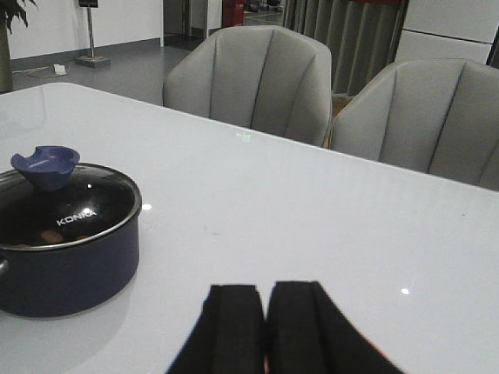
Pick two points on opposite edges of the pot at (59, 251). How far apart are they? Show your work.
Real size ≈ 16.5 cm
Edges: (60, 147), (60, 315)
Apparent size = 315 - 147 = 168 px
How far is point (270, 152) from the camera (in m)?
0.825
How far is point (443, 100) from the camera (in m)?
1.017
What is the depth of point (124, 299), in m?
0.448
